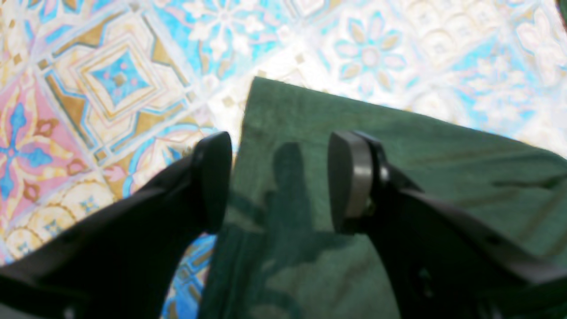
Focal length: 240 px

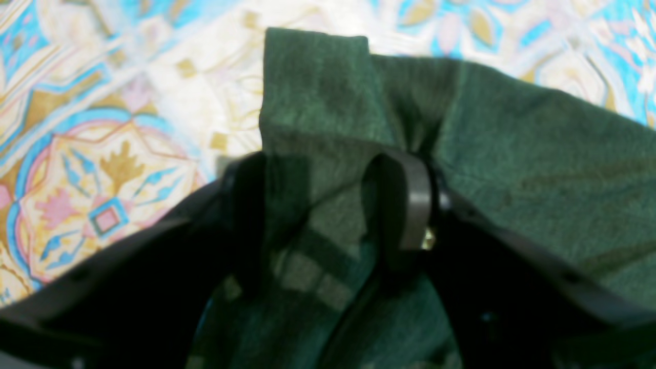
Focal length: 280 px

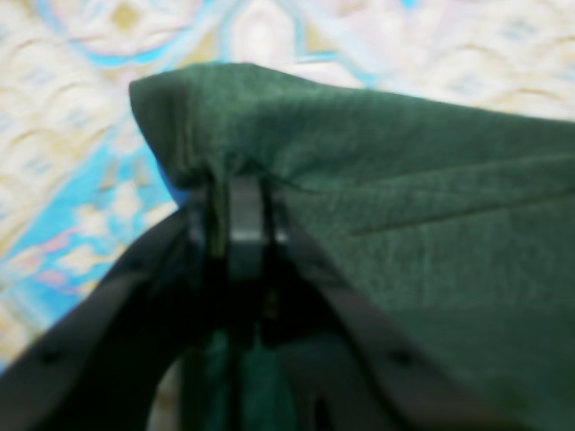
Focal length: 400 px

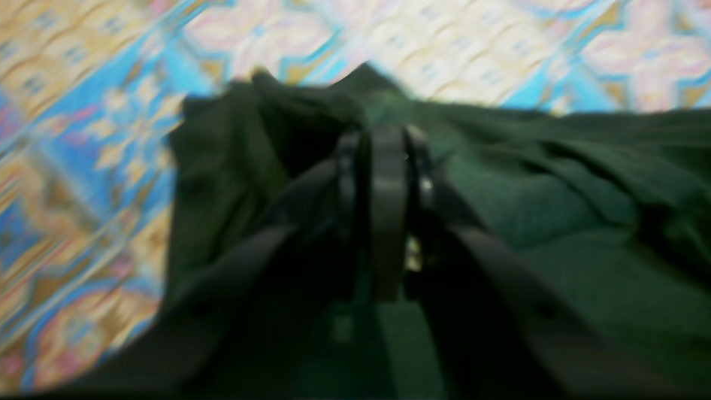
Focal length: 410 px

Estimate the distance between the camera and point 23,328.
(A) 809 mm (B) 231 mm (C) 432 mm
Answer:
(B)
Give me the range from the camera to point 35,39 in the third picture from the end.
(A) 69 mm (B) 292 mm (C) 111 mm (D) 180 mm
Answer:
(C)
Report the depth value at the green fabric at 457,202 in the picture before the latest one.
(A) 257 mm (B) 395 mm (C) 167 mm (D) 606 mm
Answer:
(C)
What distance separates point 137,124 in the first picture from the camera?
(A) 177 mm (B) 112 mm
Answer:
(A)
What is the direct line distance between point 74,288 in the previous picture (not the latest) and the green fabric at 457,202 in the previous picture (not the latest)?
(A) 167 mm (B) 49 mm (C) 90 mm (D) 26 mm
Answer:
(A)
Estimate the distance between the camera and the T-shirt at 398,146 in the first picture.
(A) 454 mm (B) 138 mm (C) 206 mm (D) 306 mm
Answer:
(C)
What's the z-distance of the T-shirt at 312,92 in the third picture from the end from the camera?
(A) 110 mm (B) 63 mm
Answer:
(A)
